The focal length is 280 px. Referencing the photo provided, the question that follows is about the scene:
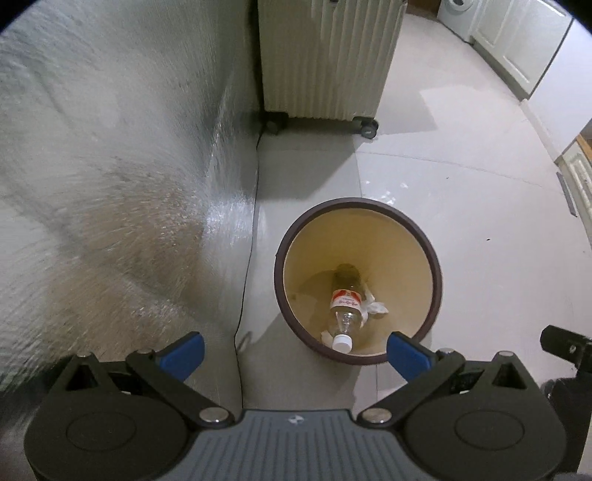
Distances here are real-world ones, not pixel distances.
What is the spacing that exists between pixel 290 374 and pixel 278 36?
0.787 meters

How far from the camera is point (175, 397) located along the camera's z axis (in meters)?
0.067

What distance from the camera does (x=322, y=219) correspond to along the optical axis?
0.423m

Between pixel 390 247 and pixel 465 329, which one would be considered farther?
pixel 465 329

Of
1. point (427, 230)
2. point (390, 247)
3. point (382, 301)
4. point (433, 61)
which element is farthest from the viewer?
point (433, 61)

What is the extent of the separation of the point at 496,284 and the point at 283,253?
2.147ft

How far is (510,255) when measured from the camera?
0.674m

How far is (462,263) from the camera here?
66.1 cm

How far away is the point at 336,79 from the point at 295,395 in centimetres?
78.9

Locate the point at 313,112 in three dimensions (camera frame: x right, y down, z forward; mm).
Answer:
(54, -472, 727)

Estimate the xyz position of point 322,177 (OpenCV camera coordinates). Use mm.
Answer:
(74, -260, 740)

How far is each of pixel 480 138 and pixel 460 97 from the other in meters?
0.313

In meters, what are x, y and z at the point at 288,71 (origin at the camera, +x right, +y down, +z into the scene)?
(-0.018, -0.521, 0.585)

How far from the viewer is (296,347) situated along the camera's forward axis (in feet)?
1.926

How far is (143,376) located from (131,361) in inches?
0.47

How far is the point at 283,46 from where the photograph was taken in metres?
0.510

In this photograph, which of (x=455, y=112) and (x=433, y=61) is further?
(x=433, y=61)

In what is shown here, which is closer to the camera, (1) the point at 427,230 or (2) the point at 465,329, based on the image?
(2) the point at 465,329

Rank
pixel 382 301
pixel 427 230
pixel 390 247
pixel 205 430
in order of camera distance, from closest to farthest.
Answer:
1. pixel 205 430
2. pixel 390 247
3. pixel 382 301
4. pixel 427 230

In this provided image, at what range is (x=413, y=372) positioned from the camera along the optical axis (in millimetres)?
110

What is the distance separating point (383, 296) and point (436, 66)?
4.653ft

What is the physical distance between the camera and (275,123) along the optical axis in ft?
2.483

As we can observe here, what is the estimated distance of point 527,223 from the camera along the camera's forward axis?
720mm
